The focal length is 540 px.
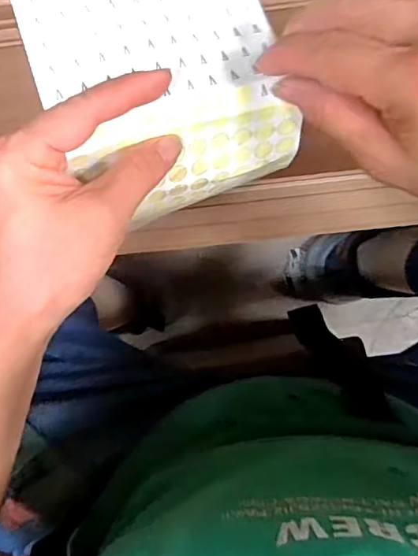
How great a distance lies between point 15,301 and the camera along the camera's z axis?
0.218m

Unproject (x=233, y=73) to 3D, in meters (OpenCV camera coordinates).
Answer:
(0.012, -0.098, 0.250)

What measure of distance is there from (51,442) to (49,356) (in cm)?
6.6

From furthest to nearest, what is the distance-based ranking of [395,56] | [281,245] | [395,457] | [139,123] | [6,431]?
[281,245] → [395,457] → [6,431] → [139,123] → [395,56]

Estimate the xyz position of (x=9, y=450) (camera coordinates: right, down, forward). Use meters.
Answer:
(-0.099, 0.083, 0.273)

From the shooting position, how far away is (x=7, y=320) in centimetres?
22.2

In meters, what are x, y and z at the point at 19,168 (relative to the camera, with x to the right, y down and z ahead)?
(-0.075, -0.043, 0.203)

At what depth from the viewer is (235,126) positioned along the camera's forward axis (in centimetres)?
25.9

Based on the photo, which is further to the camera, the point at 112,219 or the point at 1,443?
the point at 1,443

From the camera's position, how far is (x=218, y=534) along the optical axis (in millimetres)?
247

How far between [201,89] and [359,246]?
1.540 ft

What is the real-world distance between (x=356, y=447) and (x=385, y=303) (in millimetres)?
524

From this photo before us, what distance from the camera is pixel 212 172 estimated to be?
276mm

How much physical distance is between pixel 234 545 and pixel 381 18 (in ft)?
0.708

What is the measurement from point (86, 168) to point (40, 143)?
0.038 metres

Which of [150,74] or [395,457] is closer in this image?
[150,74]

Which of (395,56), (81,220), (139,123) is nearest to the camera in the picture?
(395,56)

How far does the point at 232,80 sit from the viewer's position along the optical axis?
0.815ft

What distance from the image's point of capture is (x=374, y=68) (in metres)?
0.196

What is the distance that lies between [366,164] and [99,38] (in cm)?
12.9

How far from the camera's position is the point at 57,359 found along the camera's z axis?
0.443 metres

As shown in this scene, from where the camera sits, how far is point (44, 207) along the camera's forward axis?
20.7 centimetres

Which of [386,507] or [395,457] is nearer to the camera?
[386,507]
